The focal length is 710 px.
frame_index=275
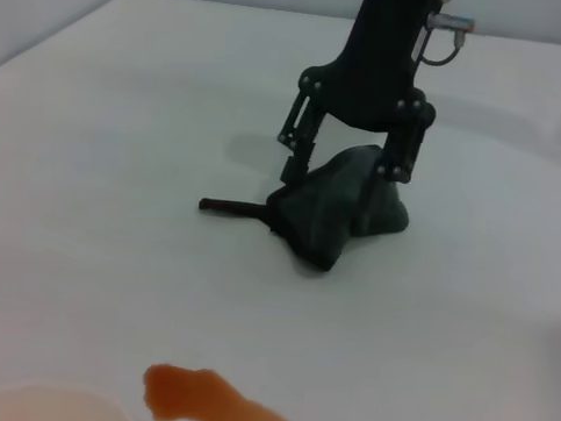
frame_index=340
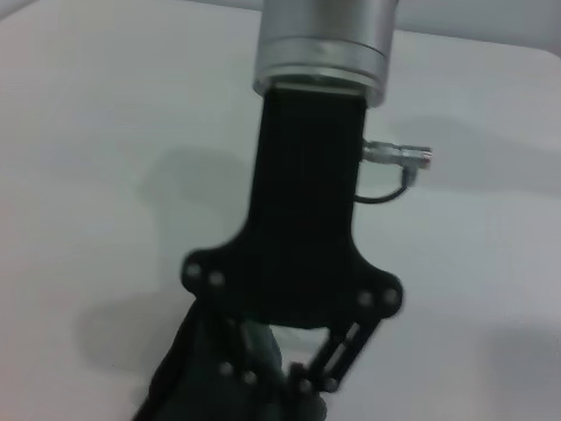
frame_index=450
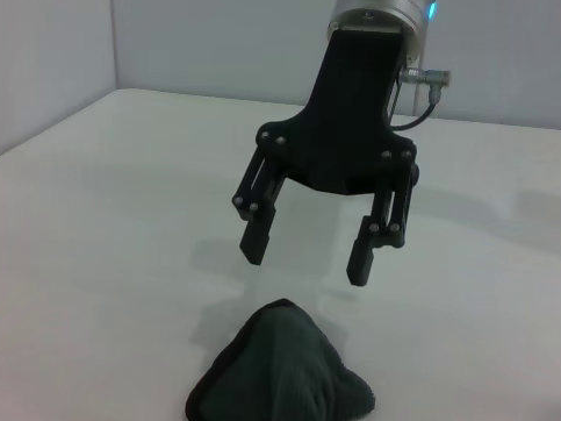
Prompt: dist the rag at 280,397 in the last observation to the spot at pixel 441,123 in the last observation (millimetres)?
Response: ~551 mm

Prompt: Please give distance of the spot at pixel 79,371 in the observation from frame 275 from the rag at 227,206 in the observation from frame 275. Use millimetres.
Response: ~168 mm

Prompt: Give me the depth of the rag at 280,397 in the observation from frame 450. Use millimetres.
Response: ~378 mm

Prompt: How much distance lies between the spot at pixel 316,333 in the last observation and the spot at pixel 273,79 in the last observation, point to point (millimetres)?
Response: ~526 mm

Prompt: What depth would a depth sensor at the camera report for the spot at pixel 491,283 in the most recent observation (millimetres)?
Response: ~525 mm

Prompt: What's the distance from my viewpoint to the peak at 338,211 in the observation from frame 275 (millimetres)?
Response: ~448 mm

